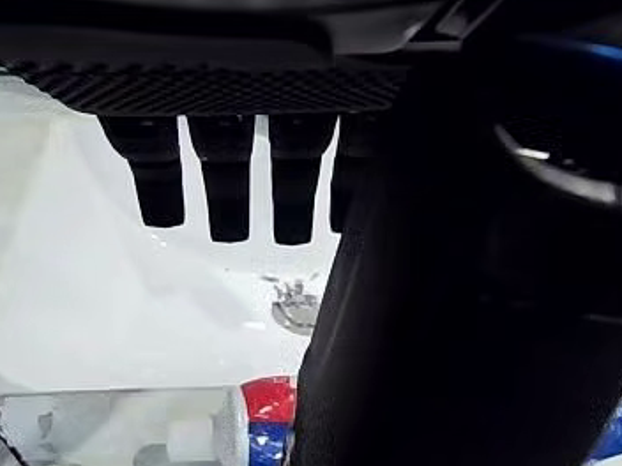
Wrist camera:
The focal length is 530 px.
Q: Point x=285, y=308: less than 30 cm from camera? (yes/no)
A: no
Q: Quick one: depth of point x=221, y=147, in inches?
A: ~5.2 in
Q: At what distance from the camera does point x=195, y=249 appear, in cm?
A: ~51.6 cm
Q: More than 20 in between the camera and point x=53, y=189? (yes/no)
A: no
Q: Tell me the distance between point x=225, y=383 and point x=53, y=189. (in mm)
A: ~211 mm
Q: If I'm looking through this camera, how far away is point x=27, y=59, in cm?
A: ~6.2 cm
